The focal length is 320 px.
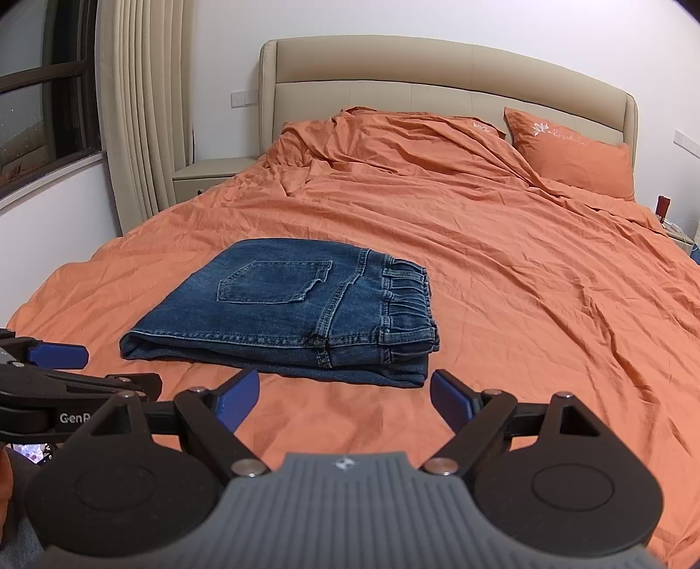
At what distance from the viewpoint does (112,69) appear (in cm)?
80.9

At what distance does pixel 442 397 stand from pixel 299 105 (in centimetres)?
157.9

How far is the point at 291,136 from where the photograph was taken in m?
1.190

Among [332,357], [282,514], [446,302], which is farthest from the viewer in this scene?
[446,302]

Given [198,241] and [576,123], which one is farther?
[576,123]

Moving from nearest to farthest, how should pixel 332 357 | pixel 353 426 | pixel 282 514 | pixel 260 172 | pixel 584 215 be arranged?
pixel 282 514 < pixel 353 426 < pixel 332 357 < pixel 584 215 < pixel 260 172

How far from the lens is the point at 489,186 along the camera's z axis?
93.9 cm

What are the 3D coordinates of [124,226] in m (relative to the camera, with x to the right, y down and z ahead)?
(-1.003, -0.305, 1.209)

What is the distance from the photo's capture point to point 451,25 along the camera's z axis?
110.6cm

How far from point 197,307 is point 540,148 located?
1367mm

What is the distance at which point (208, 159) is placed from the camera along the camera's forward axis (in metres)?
1.696

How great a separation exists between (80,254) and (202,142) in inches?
38.79

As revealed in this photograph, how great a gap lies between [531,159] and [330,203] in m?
0.953

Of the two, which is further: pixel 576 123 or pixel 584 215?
pixel 576 123

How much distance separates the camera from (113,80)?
0.841m

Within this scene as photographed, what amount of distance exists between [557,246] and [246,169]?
1162 mm

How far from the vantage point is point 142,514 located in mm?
37

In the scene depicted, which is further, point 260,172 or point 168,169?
point 168,169

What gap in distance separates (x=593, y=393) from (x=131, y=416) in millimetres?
431

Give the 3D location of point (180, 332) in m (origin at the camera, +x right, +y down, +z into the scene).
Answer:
(-0.177, 0.041, 0.314)

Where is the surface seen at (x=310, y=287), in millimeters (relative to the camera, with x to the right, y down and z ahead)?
(-40, -7, 378)

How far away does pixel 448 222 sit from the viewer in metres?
0.696

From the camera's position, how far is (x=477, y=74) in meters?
1.160
